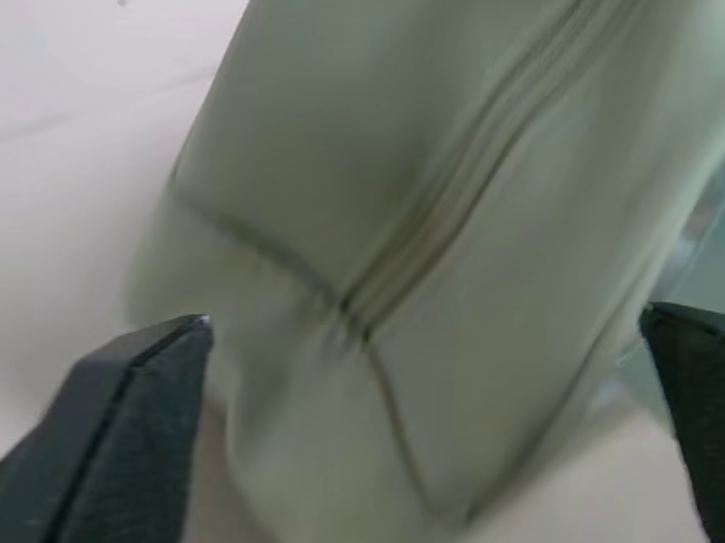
distance from camera to point (303, 100) = 11.3 cm.
line length point (537, 95) to point (456, 39) = 1.5 cm.
distance from camera to point (615, 320) = 10.4 cm.
measured depth of point (376, 96) = 10.9 cm.
estimated depth of point (456, 39) = 10.4 cm.
point (537, 95) z-depth = 10.0 cm.
viewer distance to point (533, 91) = 10.1 cm.
